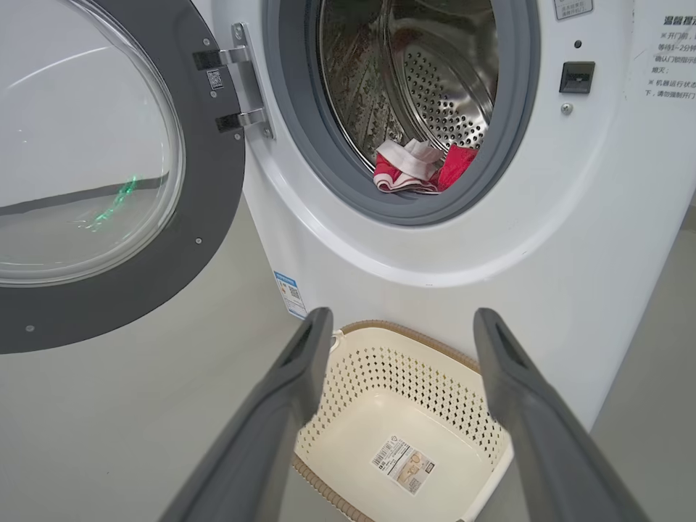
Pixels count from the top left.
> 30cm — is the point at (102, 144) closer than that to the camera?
No
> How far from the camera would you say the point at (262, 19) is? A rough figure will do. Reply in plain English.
Close to 42cm.
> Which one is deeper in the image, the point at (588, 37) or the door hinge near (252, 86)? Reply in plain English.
The door hinge near (252, 86) is farther.
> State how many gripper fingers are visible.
Two gripper fingers are visible.
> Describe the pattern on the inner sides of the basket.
The sides are covered in rows of small holes.
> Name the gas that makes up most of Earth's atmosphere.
Nitrogen
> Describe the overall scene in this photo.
A white front-loading washing machine stands with its round door swung open, and some red and white fabric lies at the opening of its metal drum. A cream-colored plastic basket sits on the grey floor in front of it. Two grey gripper fingers reach in from the bottom of the view.
